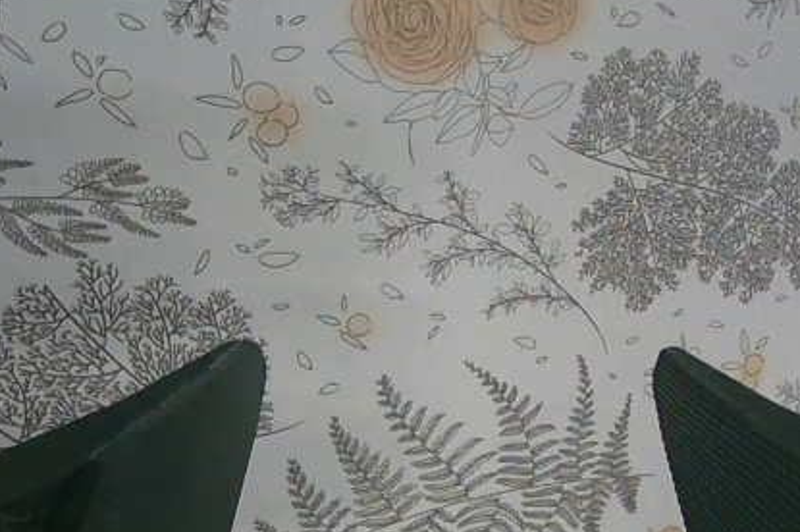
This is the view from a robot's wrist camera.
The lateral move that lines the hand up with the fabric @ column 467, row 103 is 0.3 cm right.
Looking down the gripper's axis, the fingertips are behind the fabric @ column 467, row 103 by 10.5 cm.
